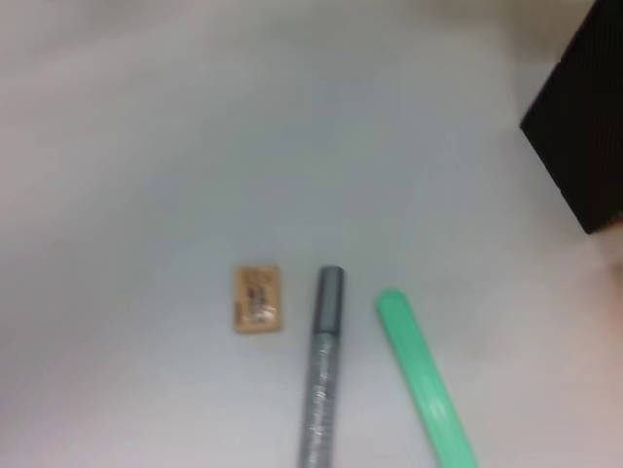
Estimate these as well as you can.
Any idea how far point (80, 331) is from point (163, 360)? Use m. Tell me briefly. Straight line: 0.043 m.
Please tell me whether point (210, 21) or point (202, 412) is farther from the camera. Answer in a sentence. It would be point (210, 21).
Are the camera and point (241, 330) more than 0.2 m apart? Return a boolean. true
